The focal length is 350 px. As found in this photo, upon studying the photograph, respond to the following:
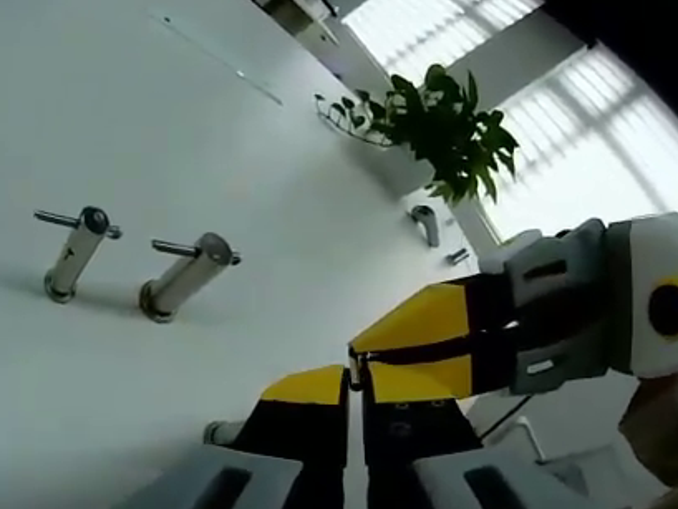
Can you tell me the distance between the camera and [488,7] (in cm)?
262.3

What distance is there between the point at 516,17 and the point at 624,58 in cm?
114.7

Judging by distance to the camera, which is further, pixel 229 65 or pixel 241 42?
pixel 241 42

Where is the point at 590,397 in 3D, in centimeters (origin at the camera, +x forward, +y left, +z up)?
(170.9, -160.3, -98.9)

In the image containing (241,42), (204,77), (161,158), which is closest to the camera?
(161,158)

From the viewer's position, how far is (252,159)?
376 mm

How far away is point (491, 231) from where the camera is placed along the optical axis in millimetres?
2306

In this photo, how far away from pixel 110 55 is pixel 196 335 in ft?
0.869

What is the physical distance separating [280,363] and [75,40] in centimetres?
32.7

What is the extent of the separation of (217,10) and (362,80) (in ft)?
9.676

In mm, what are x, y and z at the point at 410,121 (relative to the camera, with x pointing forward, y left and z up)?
(781, -170, 314)

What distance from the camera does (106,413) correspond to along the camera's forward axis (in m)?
0.126

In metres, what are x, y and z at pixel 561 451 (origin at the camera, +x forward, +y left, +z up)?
(1.719, -1.439, -1.375)

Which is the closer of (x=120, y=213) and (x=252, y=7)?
(x=120, y=213)

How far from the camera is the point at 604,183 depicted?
191.2 centimetres

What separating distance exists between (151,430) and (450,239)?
1.237 m

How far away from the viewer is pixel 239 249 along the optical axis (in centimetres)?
27.9

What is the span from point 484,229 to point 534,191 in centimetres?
46.8

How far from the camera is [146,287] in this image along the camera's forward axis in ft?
0.598

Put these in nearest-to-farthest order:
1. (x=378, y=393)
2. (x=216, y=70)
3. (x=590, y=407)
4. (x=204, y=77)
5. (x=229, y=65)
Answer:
(x=378, y=393), (x=204, y=77), (x=216, y=70), (x=229, y=65), (x=590, y=407)

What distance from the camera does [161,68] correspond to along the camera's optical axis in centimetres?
30.2

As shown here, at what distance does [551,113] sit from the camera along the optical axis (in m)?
2.189

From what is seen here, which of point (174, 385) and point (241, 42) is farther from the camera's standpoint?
point (241, 42)
